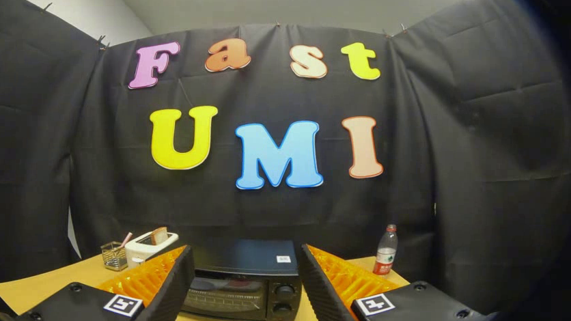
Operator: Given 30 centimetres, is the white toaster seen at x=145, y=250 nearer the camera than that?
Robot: No
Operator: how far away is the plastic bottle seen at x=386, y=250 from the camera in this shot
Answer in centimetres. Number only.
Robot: 55.6
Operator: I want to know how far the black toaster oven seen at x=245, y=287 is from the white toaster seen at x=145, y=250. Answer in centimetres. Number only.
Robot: 31.9
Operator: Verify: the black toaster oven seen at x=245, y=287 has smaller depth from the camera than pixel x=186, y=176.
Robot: Yes
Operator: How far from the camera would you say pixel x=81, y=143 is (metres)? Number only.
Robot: 0.771
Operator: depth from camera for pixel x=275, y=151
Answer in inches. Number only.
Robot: 34.6
